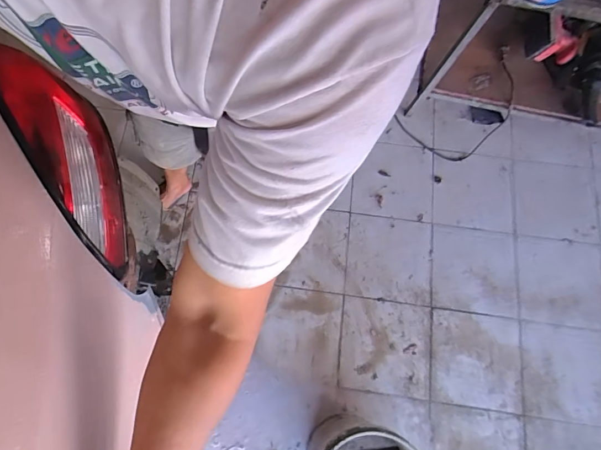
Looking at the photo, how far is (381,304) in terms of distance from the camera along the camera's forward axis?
4.534ft

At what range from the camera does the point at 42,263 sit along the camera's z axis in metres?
0.345

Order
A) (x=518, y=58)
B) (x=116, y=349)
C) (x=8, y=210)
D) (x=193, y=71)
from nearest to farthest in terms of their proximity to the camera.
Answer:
1. (x=193, y=71)
2. (x=8, y=210)
3. (x=116, y=349)
4. (x=518, y=58)

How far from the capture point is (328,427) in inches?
48.95

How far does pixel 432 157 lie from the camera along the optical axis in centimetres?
154.8

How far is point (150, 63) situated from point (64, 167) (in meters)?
0.302

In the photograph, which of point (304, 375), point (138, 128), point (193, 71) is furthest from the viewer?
point (304, 375)

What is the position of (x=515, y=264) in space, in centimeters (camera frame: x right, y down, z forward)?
(74.1, 13.6, 147.2)

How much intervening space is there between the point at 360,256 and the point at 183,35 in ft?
4.162

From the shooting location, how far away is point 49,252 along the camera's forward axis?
1.164 feet

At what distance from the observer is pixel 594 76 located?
1.413 metres

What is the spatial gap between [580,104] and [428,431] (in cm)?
119.7

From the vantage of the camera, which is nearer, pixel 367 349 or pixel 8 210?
pixel 8 210

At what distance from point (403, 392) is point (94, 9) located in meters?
1.391

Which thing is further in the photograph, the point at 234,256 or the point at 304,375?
the point at 304,375

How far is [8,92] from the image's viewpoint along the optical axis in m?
0.422

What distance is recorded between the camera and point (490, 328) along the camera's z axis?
1.412 metres

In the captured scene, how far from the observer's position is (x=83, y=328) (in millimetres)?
376

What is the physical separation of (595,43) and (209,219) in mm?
1736

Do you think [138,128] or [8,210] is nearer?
[8,210]

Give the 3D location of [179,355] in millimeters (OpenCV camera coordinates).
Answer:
(-105, 111, 328)

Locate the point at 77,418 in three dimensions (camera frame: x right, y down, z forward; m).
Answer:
(-0.212, 0.183, 0.354)

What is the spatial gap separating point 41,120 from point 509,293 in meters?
1.486
